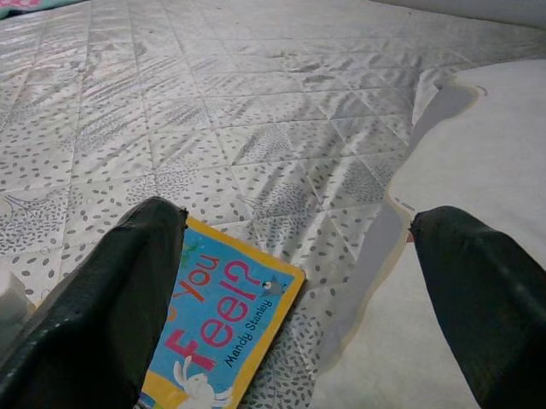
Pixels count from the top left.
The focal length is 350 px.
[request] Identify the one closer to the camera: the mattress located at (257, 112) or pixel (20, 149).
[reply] Going with pixel (20, 149).
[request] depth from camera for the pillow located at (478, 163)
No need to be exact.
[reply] Roughly 26 cm from the viewpoint.
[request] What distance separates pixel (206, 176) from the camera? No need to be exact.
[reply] 43 cm or so.
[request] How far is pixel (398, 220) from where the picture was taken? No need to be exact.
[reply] Looks like 27 cm.
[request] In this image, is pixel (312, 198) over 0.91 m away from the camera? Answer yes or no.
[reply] No
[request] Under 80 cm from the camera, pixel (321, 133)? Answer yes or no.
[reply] Yes
